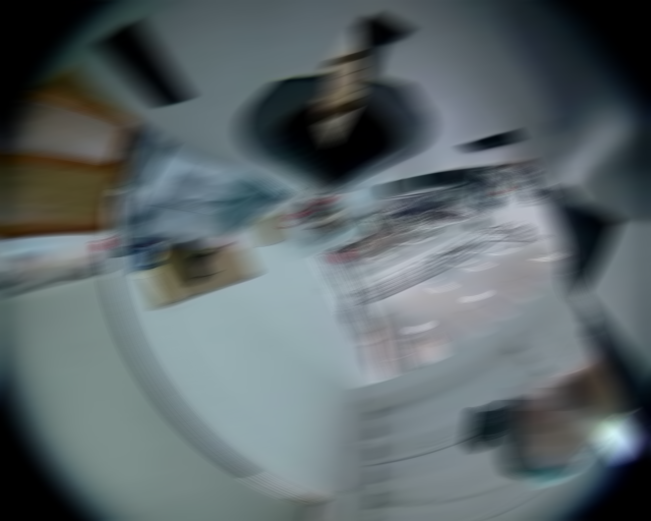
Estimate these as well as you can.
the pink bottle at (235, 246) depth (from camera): 69 centimetres
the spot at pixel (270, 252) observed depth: 131 centimetres
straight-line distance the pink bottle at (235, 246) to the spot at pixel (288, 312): 72 centimetres
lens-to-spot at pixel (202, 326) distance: 53 centimetres
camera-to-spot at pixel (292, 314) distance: 124 centimetres
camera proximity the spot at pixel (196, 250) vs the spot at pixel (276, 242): the spot at pixel (196, 250)
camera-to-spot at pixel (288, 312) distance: 120 centimetres
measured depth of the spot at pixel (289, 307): 125 centimetres
